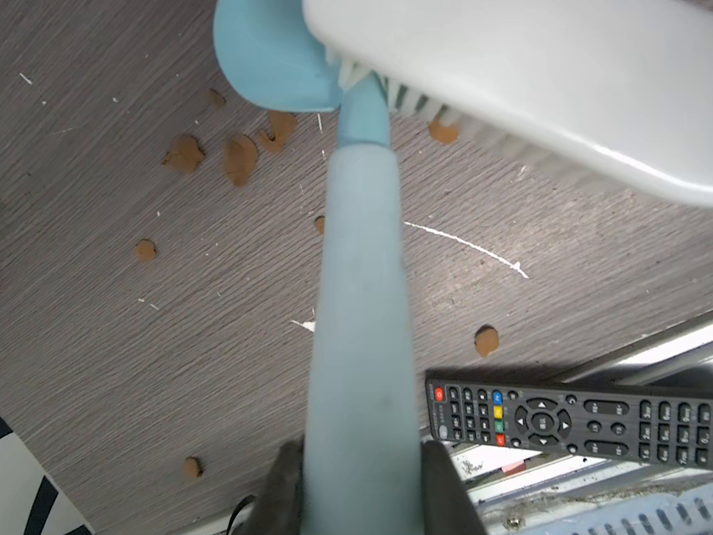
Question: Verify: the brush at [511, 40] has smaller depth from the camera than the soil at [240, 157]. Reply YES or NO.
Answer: YES

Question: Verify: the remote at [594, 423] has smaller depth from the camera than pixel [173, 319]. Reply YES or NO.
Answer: YES

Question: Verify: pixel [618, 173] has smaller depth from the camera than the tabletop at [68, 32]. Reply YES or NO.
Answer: YES

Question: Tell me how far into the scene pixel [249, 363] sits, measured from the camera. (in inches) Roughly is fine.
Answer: 12 in

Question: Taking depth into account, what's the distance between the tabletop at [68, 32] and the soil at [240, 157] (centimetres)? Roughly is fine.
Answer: 13 cm

